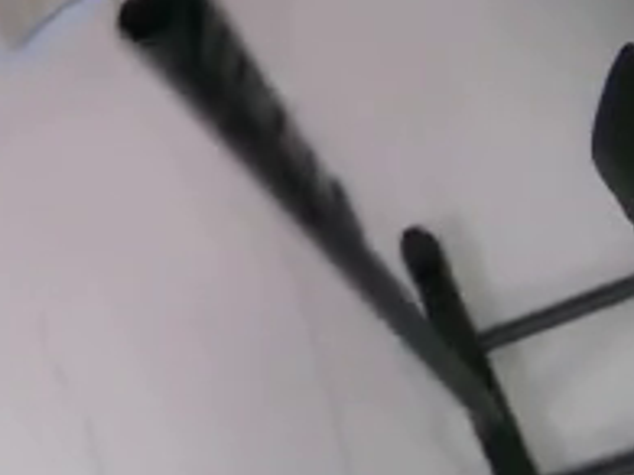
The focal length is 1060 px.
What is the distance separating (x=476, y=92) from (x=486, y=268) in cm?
19.9

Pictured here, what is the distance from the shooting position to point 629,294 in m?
1.062

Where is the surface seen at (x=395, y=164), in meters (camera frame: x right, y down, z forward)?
(0.079, -0.081, 1.180)

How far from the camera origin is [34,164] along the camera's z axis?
4.306ft

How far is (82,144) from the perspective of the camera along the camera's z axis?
1302mm

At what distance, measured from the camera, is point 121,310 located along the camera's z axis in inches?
47.31

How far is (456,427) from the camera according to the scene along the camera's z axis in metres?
1.060

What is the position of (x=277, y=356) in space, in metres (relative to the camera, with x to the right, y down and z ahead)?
(-0.046, 0.122, 1.135)

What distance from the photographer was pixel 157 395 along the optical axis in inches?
45.43

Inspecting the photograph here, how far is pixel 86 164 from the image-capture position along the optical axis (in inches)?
50.79

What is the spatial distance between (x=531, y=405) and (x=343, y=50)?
44.7 cm

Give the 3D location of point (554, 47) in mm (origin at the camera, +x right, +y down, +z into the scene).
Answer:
(246, -205, 1177)

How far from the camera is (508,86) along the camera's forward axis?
117.3cm

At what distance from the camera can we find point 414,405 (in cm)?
107.9

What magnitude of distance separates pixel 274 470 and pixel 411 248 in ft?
0.850
